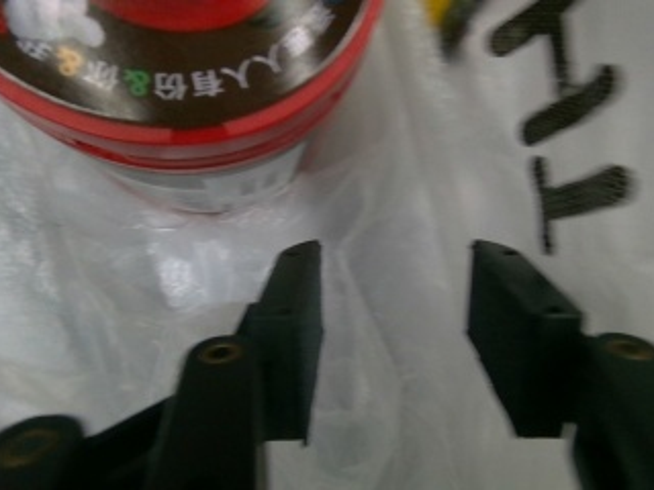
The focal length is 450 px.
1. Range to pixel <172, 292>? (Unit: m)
Approximately 0.128 m
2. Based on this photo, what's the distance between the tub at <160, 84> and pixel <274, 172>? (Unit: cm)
Approximately 3.7 cm
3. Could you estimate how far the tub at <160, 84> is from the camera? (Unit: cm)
Approximately 5.8 cm
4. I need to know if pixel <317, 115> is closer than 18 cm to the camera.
Yes
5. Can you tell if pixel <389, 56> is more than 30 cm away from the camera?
No
